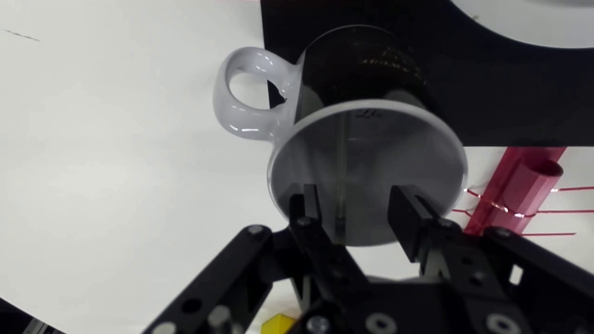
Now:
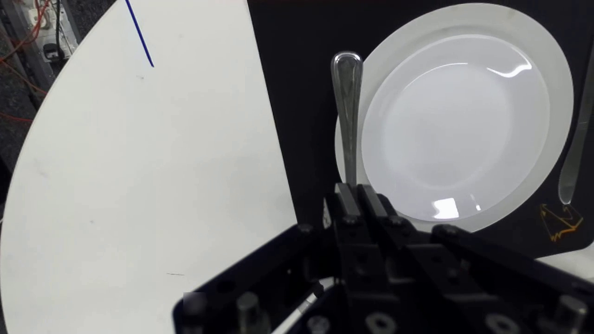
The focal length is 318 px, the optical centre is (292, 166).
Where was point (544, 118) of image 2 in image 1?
out of view
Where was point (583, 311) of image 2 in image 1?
on the gripper
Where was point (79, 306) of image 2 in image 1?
out of view
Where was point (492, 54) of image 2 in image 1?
out of view
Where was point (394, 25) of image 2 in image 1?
out of view
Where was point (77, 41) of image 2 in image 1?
out of view
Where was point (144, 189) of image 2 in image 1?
out of view
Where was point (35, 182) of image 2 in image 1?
out of view
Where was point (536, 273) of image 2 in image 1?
on the gripper
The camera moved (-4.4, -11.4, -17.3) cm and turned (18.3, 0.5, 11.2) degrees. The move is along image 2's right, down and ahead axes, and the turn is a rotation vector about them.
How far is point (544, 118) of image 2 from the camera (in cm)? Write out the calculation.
In image 1: out of view, so can't triangulate
Depth ≈ 32.6 cm
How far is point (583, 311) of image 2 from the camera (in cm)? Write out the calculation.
In image 1: it moves with the camera, so can't triangulate
Depth ≈ 8.1 cm
